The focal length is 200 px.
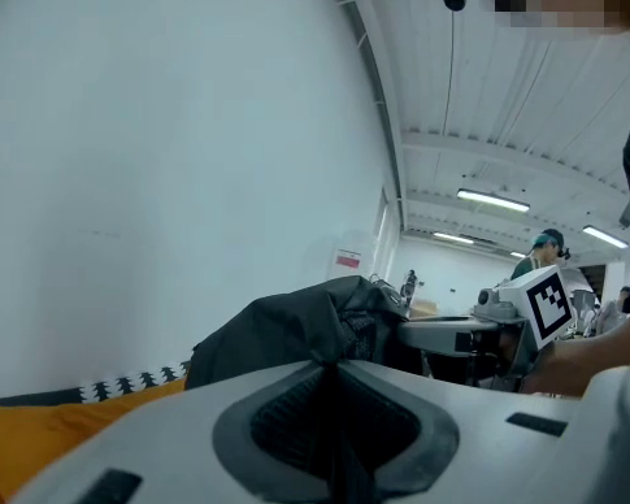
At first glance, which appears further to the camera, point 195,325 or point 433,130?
point 433,130

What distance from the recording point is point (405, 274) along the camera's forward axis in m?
4.899

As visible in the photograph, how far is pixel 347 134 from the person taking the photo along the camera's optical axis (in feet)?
4.182

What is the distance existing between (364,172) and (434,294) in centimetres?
427.0

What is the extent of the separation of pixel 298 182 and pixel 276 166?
171 millimetres

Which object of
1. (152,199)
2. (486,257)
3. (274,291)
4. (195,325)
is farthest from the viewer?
(486,257)

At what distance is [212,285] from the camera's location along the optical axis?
599 millimetres

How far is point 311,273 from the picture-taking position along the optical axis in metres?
1.197

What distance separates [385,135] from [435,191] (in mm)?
1839

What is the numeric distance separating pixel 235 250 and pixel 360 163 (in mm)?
1374

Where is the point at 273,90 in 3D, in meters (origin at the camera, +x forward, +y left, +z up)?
(0.634, 0.163, 0.618)

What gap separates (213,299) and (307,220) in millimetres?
620

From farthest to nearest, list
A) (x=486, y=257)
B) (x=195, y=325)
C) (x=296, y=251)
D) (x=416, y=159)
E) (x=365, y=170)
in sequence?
(x=486, y=257)
(x=416, y=159)
(x=365, y=170)
(x=296, y=251)
(x=195, y=325)

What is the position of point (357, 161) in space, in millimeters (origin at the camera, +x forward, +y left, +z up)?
(1543, -349, 756)

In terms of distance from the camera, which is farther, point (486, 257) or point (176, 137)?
point (486, 257)

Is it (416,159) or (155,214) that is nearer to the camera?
(155,214)

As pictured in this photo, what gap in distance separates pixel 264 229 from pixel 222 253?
207 millimetres

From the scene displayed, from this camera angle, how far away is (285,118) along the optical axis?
72.9 centimetres

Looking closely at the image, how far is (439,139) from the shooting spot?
189.7 centimetres

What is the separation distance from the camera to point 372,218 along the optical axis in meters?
2.288

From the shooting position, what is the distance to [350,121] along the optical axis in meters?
1.264

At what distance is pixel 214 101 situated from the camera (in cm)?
46.6

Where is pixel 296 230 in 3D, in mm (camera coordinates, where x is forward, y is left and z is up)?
(975, 91, 107)
